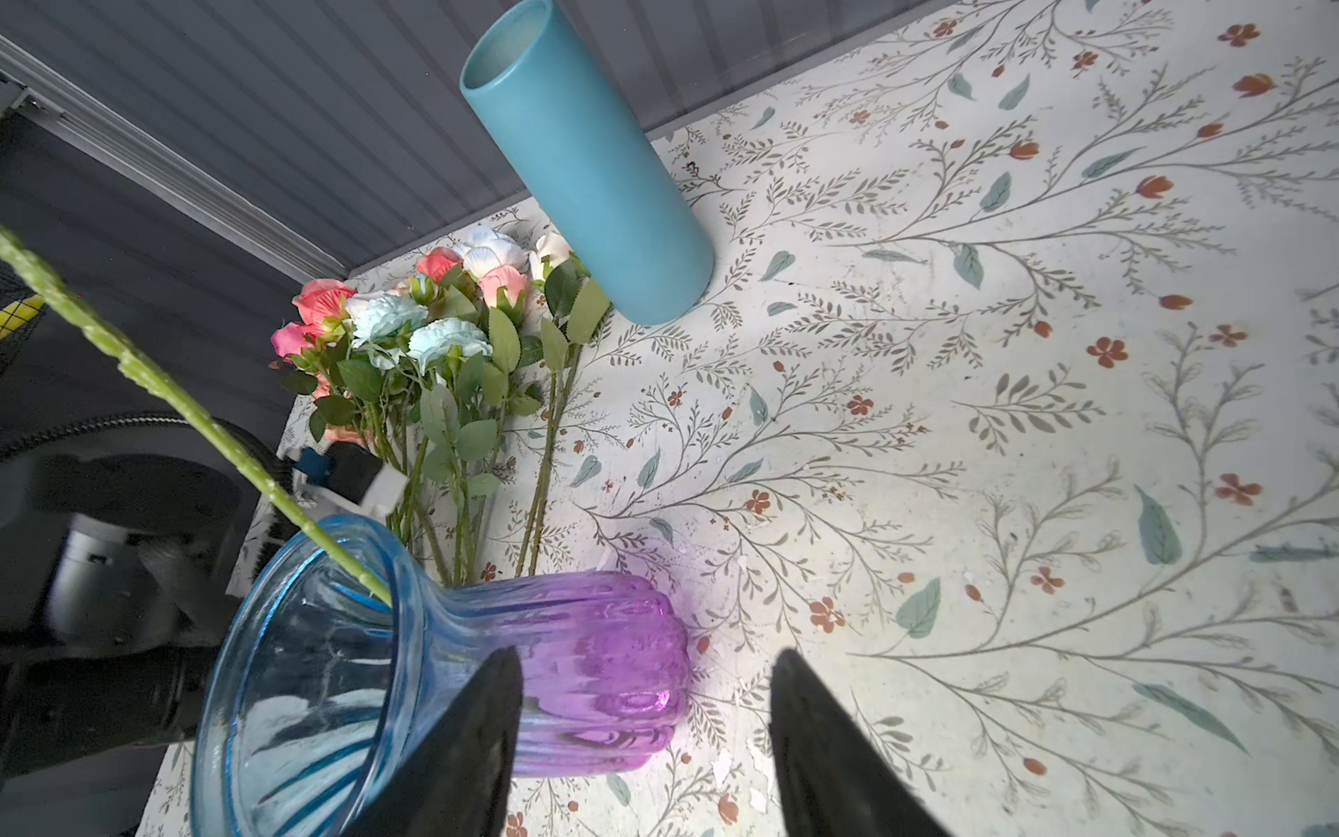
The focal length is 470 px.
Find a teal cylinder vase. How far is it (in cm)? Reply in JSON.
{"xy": [565, 129], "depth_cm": 27.3}
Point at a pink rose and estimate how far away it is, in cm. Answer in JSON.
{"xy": [504, 277], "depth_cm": 49.7}
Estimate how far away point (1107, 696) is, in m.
0.213
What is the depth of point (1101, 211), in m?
0.286
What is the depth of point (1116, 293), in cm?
26.7
